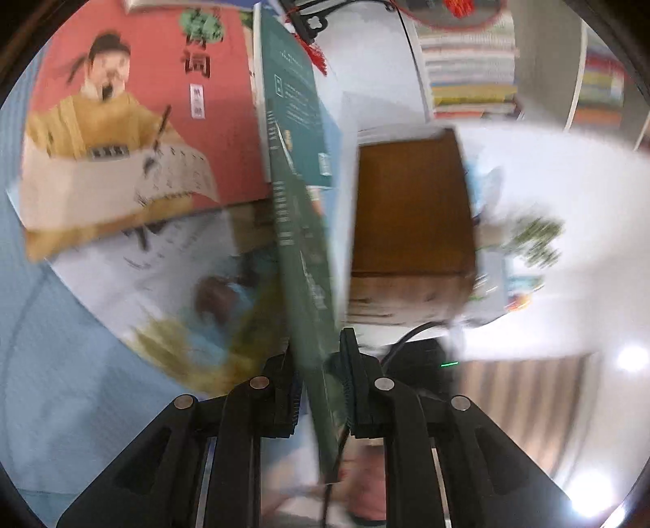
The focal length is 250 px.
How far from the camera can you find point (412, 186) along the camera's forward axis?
1.653 ft

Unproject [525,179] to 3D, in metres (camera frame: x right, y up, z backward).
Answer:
(0.642, 0.289, -0.555)

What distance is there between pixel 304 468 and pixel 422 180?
590 millimetres

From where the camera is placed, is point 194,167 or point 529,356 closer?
point 194,167

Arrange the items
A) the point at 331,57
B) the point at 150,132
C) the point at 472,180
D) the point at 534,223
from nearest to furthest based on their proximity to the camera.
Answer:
the point at 150,132 < the point at 331,57 < the point at 472,180 < the point at 534,223

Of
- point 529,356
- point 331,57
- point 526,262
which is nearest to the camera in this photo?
point 331,57

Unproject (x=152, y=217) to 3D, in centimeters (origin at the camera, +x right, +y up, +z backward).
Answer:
(-9.0, 2.8, -10.8)

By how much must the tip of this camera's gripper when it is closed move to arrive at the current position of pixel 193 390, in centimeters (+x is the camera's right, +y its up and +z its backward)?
(-8.5, -4.5, -0.6)

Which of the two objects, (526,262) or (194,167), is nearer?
(194,167)

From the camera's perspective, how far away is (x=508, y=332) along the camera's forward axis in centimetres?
128.1

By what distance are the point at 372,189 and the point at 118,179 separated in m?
0.527

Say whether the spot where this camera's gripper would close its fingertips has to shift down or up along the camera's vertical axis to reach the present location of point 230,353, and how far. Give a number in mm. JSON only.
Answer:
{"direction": "down", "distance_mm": 26}

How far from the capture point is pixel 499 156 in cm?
51.5

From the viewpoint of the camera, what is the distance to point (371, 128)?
0.550 meters

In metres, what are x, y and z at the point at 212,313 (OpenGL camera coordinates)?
(-0.074, -0.029, -0.157)

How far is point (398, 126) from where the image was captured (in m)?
0.523

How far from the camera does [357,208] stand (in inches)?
21.50

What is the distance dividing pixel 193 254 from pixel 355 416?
5.16 inches

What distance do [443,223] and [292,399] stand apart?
46.7 cm

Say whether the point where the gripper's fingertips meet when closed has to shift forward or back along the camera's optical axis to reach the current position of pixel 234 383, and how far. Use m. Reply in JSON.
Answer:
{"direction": "forward", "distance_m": 0.039}

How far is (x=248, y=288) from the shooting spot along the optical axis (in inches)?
7.43

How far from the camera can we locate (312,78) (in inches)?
10.88

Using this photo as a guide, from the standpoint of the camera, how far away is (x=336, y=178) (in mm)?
374

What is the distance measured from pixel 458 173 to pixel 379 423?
549 mm

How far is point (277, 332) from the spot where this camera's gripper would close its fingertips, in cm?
10.1

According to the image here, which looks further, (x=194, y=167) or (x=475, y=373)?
(x=475, y=373)
